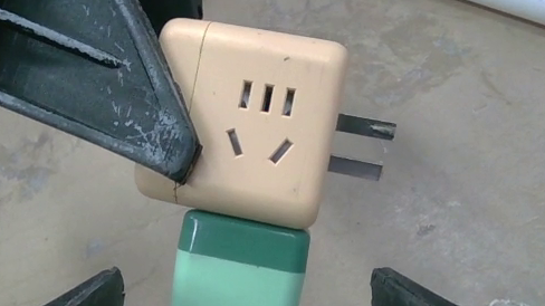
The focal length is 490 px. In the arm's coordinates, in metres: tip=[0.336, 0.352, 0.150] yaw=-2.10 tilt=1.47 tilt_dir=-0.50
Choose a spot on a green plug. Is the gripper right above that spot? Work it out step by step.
Green plug: at (235, 289)
Going straight down, the gripper lands at: (247, 275)
Offset right in the picture ~ -0.003 m
Offset up in the picture ~ -0.005 m
Picture right, in the arm's axes = (cos(yaw), sin(yaw)) = (cos(-2.10), sin(-2.10)) = (-0.505, -0.863)
Picture up, in the arm's axes = (-sin(yaw), cos(yaw)) = (0.863, -0.505)
Move = offset right * picture right + offset up * picture up = -0.003 * (-0.505, -0.863) + (-0.005) * (0.863, -0.505) = (-0.003, 0.005) m
Target = tip + move = (0.336, 0.352) + (-0.003, 0.005) = (0.333, 0.357) m
Distance to move = sqrt((-0.003)**2 + 0.005**2) = 0.006 m
Lined up (within 0.02 m)? 0.006 < 0.02, so yes
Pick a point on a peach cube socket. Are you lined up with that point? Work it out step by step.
Peach cube socket: at (251, 132)
Going straight down, the gripper lands at: (247, 275)
Offset right in the picture ~ 0.013 m
Offset up in the picture ~ 0.027 m
Picture right, in the arm's axes = (cos(yaw), sin(yaw)) = (cos(-2.10), sin(-2.10)) = (-0.505, -0.863)
Picture up, in the arm's axes = (-sin(yaw), cos(yaw)) = (0.863, -0.505)
Move = offset right * picture right + offset up * picture up = 0.013 * (-0.505, -0.863) + 0.027 * (0.863, -0.505) = (0.017, -0.025) m
Target = tip + move = (0.336, 0.352) + (0.017, -0.025) = (0.353, 0.327) m
Distance to move = sqrt(0.017**2 + (-0.025)**2) = 0.030 m
Lined up (within 0.02 m)? 0.030 >= 0.02, so no
